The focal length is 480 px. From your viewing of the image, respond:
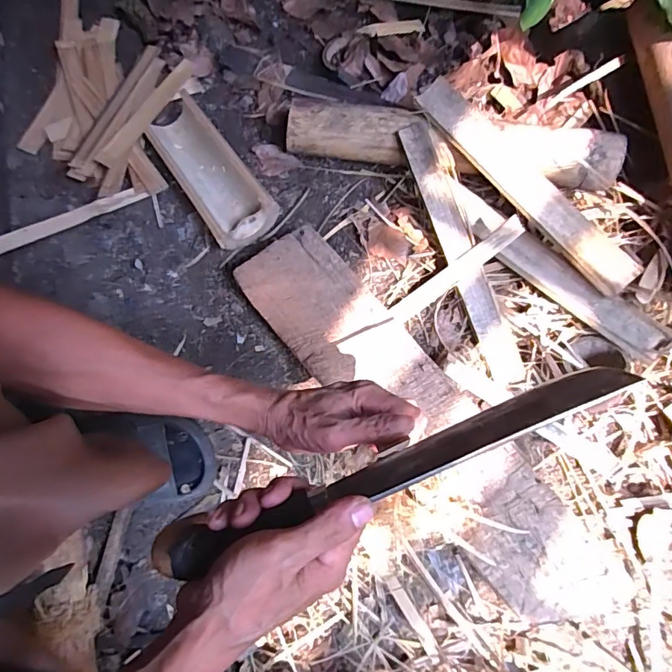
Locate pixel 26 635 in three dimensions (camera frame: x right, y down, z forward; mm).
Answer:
(-253, 245, 393)

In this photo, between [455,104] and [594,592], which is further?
[455,104]

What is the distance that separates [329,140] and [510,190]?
0.243m

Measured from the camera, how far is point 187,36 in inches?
29.16

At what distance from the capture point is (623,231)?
2.118 feet

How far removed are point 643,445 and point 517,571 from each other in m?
0.231

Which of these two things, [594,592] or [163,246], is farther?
[163,246]

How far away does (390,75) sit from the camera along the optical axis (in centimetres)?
71.7

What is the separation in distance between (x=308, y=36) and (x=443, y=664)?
896mm

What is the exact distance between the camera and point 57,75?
70.1 centimetres

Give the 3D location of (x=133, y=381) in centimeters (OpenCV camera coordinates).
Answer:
(-15.3, 3.4, 36.3)

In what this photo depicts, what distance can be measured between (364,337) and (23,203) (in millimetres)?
510

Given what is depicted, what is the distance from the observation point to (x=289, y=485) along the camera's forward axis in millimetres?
310

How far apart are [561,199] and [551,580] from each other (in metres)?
0.437

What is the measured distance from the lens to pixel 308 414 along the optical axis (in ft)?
1.202

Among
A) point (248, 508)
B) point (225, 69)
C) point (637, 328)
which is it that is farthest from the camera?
point (225, 69)

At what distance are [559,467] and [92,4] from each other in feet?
3.082

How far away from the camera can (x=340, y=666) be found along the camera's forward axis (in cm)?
53.7

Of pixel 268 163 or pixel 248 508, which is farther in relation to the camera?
pixel 268 163

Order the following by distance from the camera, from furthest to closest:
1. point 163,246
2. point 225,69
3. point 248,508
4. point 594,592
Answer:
1. point 225,69
2. point 163,246
3. point 594,592
4. point 248,508

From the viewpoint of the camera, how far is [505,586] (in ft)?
1.662

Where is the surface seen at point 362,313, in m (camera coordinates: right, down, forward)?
(0.032, -0.028, 0.586)

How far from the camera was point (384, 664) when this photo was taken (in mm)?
536
